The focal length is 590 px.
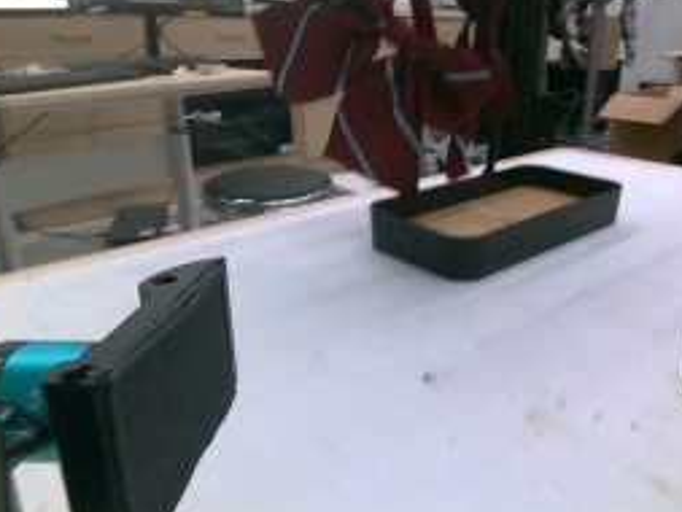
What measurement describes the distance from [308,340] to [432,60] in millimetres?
169

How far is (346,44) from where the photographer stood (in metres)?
0.34

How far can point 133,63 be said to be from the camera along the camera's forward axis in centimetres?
176.7

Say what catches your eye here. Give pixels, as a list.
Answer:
- tray [494,219]
- ties [400,63]

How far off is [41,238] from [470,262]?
2.35 m

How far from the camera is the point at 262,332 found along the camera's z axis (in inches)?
12.21

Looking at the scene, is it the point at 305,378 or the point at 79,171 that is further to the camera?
the point at 79,171

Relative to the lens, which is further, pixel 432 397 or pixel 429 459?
pixel 432 397

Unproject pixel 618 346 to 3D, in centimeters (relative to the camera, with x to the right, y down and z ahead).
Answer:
(14.0, 4.5, 28.0)

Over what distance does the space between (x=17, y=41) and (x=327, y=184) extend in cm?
145.7

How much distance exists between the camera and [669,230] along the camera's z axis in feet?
1.43

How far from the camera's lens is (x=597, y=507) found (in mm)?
187

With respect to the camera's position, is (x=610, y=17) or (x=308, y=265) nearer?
(x=308, y=265)

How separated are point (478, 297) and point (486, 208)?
0.14 m

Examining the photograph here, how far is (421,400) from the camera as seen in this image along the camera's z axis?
0.816ft

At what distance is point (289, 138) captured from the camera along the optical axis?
3067 mm

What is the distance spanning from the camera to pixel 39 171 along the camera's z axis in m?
1.74

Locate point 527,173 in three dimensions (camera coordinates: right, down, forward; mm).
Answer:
(168, -74, 513)
